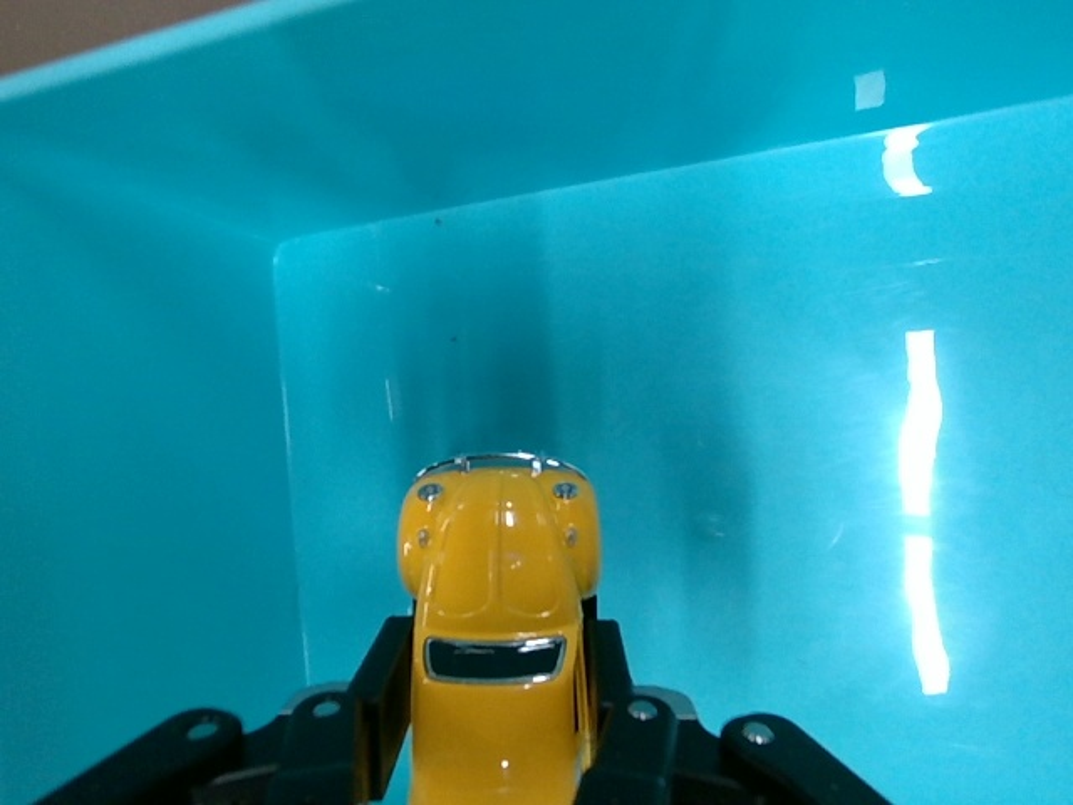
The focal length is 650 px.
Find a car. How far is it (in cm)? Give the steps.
Pixel: (500, 527)
Edge pixels: (414, 628), (584, 628)
Apparent size = 584 - 414 = 170 px
Real size ≈ 3.6 cm
Distance from the camera = focal length · real size / apparent size = 650 · 3.6 / 170 = 13.8 cm
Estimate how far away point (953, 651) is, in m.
0.178
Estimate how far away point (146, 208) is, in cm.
19.0
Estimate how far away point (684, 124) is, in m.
0.170
